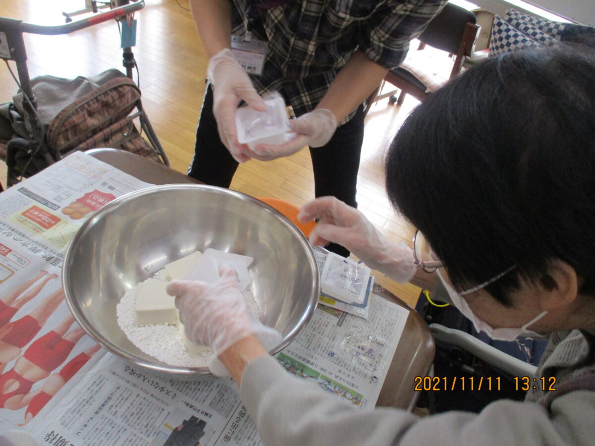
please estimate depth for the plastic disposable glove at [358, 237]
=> 67.6 cm
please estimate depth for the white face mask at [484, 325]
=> 53.2 cm
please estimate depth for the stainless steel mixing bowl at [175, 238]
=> 74.1 cm
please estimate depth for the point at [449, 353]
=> 82.4 cm
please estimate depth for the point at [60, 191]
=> 73.5 cm
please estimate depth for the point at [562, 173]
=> 37.4 cm
